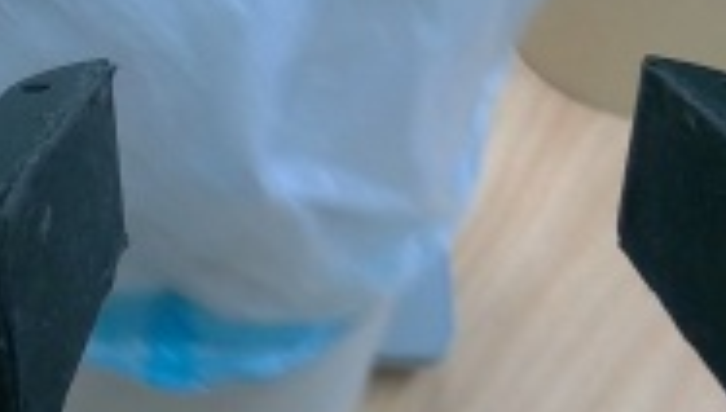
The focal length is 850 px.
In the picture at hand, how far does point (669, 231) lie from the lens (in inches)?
3.93

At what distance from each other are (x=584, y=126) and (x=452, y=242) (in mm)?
117

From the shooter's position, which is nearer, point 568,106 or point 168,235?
point 168,235

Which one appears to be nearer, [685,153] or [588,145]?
[685,153]

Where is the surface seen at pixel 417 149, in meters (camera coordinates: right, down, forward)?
(0.010, -0.011, 0.158)

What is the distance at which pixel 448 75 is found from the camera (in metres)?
0.151

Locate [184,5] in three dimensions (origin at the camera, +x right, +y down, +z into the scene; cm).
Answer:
(-2.6, -3.0, 12.2)

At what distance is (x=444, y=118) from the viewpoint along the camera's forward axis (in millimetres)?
161

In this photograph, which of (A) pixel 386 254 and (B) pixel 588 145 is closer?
(A) pixel 386 254

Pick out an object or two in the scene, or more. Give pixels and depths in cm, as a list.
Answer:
- bin liner (242, 60): 12.8 cm

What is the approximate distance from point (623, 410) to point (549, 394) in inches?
1.18

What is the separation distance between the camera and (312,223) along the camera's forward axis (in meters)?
0.157

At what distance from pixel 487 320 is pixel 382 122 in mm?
235

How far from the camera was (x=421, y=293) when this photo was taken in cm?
33.7

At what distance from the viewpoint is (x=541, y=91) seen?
1.548ft

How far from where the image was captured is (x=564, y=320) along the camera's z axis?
376 mm

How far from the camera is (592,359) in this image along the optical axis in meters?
0.365

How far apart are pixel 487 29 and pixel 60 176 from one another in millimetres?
90
